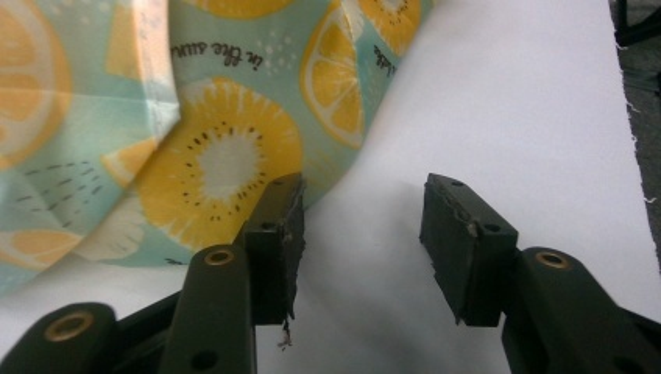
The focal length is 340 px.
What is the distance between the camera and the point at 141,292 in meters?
0.101

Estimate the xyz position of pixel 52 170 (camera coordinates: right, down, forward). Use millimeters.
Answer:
(-61, -3, 73)

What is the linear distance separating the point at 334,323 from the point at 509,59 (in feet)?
0.464

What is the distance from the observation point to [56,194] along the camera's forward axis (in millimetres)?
74

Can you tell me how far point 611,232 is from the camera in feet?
0.373

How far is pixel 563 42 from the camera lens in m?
0.165

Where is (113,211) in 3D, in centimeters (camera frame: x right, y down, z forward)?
(-5.3, 0.6, 8.2)

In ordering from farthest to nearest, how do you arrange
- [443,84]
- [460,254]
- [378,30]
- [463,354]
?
[443,84] > [378,30] > [463,354] > [460,254]

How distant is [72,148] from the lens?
7.6cm

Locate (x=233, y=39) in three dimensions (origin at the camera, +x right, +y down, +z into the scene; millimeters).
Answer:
(-26, -39, 89)

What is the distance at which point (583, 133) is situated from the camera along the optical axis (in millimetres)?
136

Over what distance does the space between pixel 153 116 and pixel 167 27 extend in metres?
0.021

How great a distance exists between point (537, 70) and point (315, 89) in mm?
114

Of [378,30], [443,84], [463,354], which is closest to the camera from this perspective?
[463,354]

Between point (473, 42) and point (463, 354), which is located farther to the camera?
point (473, 42)

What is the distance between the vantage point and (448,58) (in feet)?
0.512

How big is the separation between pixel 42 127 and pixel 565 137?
16.8 centimetres

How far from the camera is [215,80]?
0.089 meters

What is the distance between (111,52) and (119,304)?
70 millimetres

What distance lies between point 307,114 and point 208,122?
1.16 inches

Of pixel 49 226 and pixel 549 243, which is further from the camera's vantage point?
pixel 549 243

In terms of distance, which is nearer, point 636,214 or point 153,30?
point 153,30

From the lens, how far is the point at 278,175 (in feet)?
0.327
